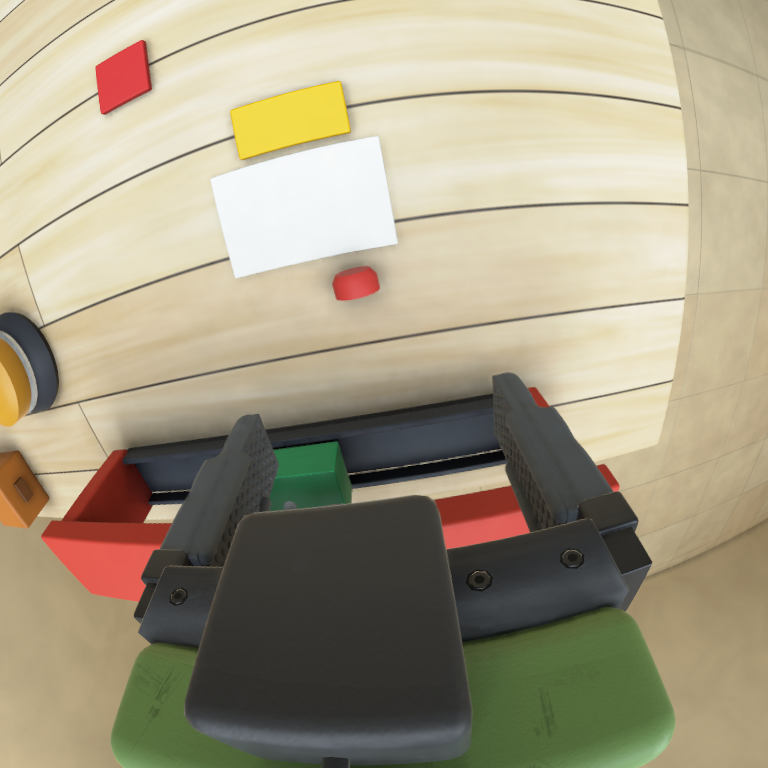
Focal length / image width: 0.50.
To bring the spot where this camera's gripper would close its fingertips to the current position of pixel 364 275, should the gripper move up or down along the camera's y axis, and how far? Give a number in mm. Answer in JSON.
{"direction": "up", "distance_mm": 97}

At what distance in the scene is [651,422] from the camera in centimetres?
39.0

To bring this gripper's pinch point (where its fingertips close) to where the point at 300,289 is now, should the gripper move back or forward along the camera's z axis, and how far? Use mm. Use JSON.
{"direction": "forward", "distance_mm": 156}

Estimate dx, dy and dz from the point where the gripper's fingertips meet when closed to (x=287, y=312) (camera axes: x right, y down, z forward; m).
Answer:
(-0.081, -0.078, 0.165)

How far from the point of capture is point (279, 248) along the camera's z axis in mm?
294

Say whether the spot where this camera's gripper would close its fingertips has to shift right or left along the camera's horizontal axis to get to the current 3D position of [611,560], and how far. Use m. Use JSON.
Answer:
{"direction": "right", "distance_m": 0.044}

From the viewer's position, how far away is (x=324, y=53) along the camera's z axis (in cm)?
22.0

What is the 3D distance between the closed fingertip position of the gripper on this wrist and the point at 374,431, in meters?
0.18

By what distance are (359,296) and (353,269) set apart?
0.03 meters

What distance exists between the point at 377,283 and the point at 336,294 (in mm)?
32

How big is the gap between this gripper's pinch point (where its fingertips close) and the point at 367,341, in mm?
188

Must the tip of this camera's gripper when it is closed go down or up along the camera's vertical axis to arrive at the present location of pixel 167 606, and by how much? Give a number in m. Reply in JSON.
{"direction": "down", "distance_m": 0.030}

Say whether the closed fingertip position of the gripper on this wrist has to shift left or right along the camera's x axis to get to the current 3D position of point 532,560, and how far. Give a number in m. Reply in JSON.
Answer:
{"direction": "right", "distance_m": 0.029}

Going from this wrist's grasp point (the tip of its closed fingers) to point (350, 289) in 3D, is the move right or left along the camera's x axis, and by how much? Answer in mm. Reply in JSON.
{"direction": "left", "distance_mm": 23}

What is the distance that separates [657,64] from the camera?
206 mm

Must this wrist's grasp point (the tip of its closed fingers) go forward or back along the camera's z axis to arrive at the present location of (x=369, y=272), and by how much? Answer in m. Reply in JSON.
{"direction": "forward", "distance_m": 0.125}

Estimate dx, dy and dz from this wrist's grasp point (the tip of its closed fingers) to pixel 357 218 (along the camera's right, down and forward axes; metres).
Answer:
(-0.019, -0.146, 0.127)

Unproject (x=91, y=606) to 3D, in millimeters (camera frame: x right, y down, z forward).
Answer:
(-1405, 1069, 1262)

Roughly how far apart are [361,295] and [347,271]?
0.03 m

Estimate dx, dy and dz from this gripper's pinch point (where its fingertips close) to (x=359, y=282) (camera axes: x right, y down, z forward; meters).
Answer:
(-0.016, -0.091, 0.120)
